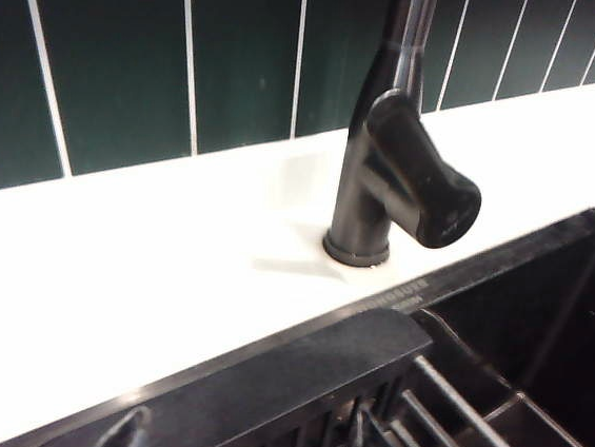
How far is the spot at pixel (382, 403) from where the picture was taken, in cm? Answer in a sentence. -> The distance from the camera to the spot at pixel (382, 403) is 28.1 centimetres.
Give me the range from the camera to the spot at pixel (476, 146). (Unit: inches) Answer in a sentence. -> The range from the camera to the spot at pixel (476, 146) is 18.6 inches.
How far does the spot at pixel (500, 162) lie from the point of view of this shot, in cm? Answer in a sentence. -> Measured from the camera, the spot at pixel (500, 162) is 48.8 centimetres away.
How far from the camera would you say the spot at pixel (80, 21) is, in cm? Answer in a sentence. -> The estimated depth of the spot at pixel (80, 21) from the camera is 24.4 centimetres.
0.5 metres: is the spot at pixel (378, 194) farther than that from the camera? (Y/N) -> N
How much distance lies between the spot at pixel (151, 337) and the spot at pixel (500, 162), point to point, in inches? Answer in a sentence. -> The spot at pixel (500, 162) lies at a distance from the spot at pixel (151, 337) of about 15.2 inches.
